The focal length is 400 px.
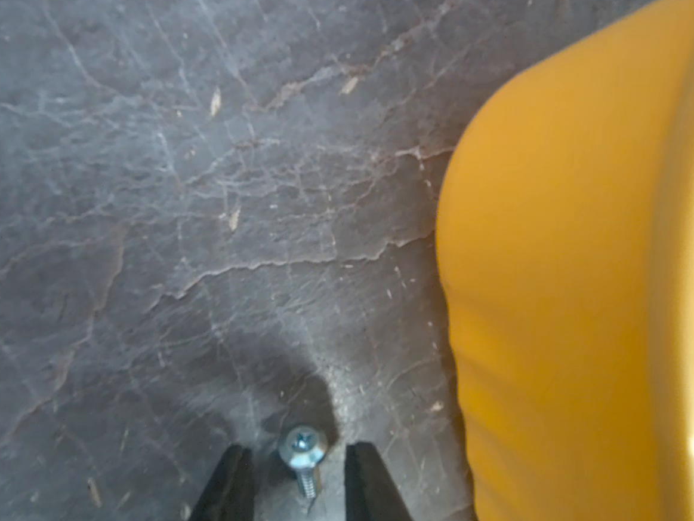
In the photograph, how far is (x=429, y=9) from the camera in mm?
106

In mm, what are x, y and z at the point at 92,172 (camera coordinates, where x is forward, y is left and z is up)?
(79, 55, 18)

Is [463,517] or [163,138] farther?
[463,517]

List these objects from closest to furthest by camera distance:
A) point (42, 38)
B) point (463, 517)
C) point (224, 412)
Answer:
1. point (42, 38)
2. point (224, 412)
3. point (463, 517)

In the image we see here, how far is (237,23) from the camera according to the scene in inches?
3.46

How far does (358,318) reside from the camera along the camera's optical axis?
0.352 ft

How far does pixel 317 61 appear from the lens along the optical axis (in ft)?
0.315

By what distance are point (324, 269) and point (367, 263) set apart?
1.2 centimetres

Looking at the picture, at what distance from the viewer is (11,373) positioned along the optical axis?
0.253 ft

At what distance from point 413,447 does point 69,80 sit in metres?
0.121

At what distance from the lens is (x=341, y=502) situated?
0.111 meters

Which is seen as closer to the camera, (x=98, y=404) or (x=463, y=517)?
(x=98, y=404)

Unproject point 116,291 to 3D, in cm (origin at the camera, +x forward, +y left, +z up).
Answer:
(8.4, 5.2, -0.6)

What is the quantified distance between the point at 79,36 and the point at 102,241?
41 millimetres

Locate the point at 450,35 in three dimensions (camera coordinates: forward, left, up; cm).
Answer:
(10.9, -2.7, 5.6)

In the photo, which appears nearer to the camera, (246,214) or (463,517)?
(246,214)

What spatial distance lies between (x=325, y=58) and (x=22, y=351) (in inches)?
3.66

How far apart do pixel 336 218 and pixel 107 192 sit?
54 millimetres

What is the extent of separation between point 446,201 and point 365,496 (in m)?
0.067

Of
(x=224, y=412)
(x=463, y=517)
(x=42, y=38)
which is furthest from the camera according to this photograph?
(x=463, y=517)

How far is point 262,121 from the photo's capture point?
92mm

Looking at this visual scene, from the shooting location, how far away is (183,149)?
0.086 m

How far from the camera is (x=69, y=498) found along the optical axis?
0.084 m
